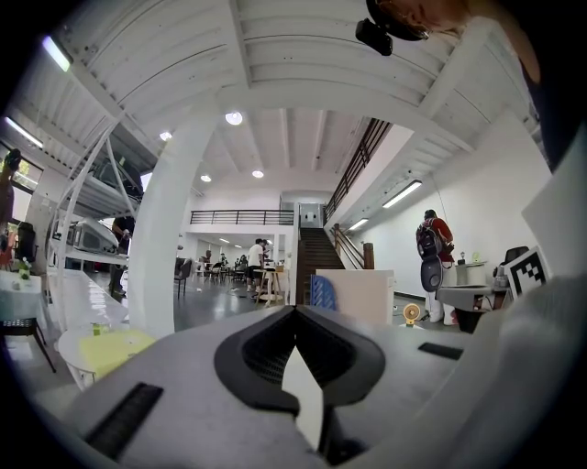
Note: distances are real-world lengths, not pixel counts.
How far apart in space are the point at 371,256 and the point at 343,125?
5.339 m

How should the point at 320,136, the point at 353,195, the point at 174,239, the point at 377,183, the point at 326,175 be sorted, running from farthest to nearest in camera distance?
the point at 326,175 > the point at 320,136 > the point at 353,195 > the point at 377,183 > the point at 174,239

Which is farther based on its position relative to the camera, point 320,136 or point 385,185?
point 320,136

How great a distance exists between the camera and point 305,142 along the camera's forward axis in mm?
5667

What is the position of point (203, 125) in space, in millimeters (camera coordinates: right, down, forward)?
(-853, -1018, 959)

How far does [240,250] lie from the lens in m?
5.809

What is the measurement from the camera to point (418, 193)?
248.9 cm

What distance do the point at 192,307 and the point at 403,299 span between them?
4.414 metres

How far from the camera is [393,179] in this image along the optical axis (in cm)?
245.6

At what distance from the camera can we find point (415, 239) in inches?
104.34

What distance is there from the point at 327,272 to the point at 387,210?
14.145 ft

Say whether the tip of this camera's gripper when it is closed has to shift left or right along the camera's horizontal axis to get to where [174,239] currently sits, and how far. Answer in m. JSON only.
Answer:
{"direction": "left", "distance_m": 0.871}

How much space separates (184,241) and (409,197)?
8.281 metres

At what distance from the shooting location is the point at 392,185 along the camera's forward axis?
8.797 ft

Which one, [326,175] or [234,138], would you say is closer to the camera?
[234,138]

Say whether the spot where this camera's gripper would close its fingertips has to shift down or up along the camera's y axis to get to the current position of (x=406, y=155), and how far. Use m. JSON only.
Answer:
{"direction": "up", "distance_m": 1.238}

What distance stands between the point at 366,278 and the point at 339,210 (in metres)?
4.366

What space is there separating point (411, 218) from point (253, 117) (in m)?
6.224

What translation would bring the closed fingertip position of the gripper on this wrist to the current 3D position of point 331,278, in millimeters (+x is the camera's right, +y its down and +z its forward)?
(109, 84, 305)

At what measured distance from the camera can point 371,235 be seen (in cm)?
453.9

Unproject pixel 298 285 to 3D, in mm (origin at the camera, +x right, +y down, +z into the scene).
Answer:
(78, 937, 2438)

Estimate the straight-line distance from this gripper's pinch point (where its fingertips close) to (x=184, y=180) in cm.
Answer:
125.3

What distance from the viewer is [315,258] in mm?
4177

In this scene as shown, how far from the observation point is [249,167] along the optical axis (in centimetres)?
664.2

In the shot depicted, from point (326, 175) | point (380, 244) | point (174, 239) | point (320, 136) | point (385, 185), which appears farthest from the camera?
point (326, 175)

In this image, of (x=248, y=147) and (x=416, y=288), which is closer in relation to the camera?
(x=416, y=288)

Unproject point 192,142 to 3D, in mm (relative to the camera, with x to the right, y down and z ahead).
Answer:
(-861, -777, 883)
